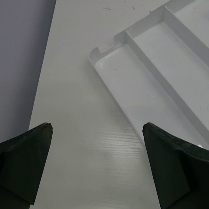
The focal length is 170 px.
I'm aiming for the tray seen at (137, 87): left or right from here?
Right
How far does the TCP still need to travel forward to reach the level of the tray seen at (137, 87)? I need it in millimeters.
Around 124mm
